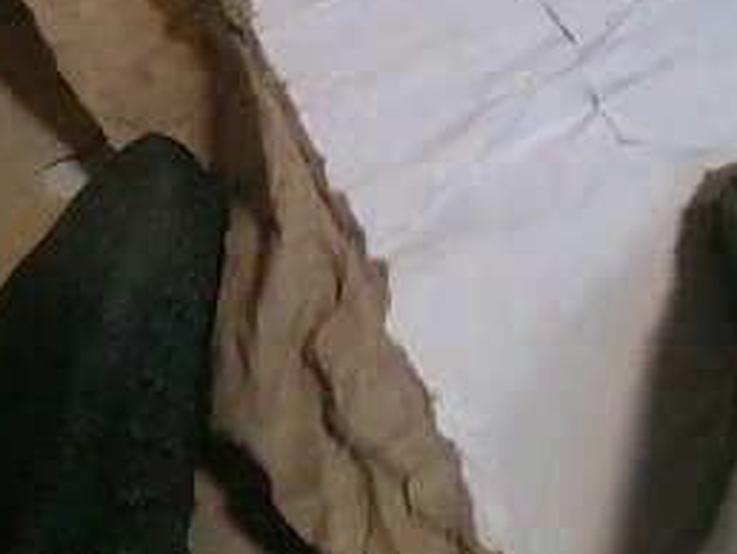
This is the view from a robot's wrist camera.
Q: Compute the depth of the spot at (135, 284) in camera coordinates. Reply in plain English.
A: The spot at (135, 284) appears at a camera distance of 8.3 centimetres.
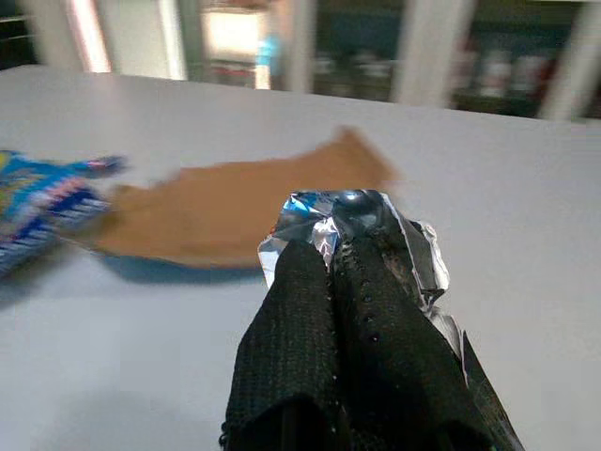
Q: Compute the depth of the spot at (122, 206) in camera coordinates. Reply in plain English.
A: The spot at (122, 206) appears at a camera distance of 28.7 centimetres.
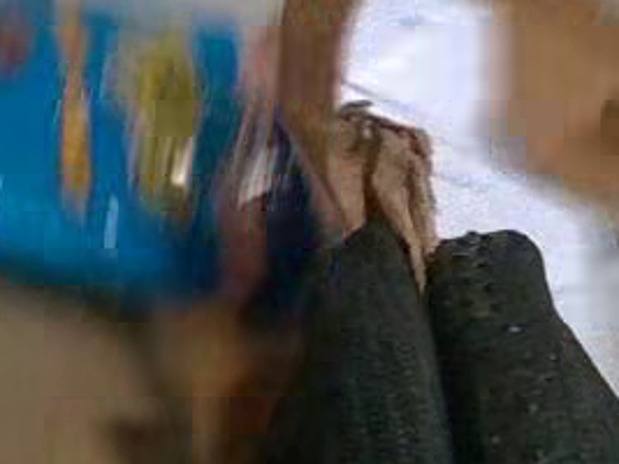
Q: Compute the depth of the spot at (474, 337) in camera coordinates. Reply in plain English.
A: The spot at (474, 337) appears at a camera distance of 7.5 centimetres.
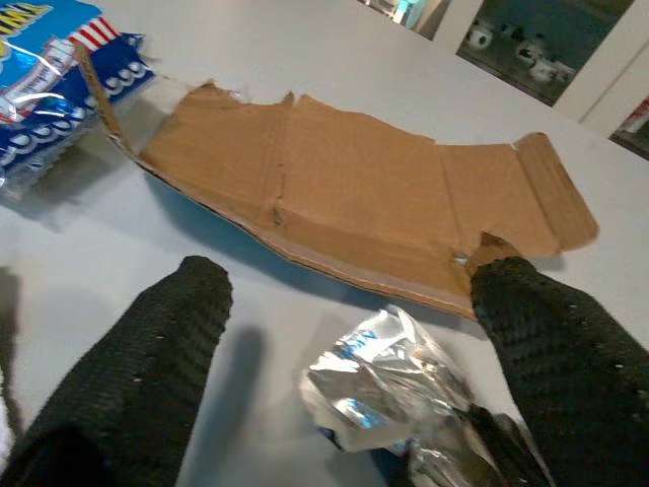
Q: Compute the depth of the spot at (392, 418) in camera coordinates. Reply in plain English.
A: The spot at (392, 418) appears at a camera distance of 11.1 centimetres.
